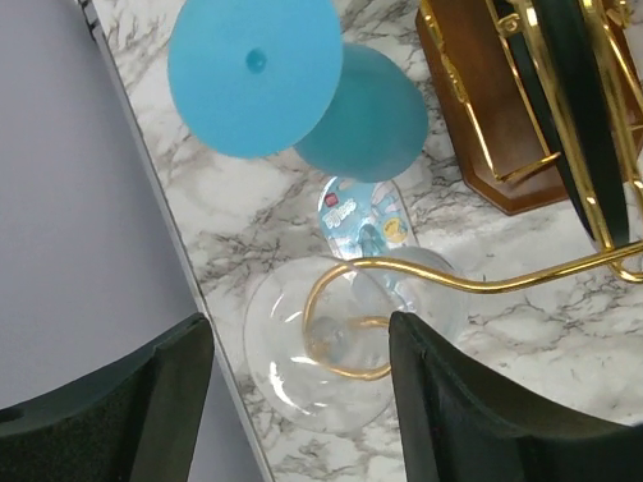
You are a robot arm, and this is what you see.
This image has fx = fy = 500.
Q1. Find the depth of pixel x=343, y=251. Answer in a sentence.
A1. The depth at pixel x=343, y=251 is 46.8 cm.

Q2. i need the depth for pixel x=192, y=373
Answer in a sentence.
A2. Looking through the camera, pixel x=192, y=373 is about 12.2 cm away.

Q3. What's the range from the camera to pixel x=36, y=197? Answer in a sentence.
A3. The depth of pixel x=36, y=197 is 45.8 cm.

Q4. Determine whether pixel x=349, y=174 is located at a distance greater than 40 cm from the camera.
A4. no

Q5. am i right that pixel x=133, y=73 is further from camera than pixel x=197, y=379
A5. yes

